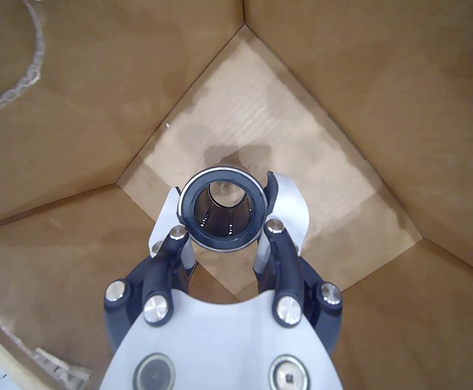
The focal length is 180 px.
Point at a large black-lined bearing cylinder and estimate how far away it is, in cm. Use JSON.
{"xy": [219, 225], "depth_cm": 11.5}
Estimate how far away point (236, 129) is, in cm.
17.6
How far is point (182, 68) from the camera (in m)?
0.139
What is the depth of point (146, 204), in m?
0.210
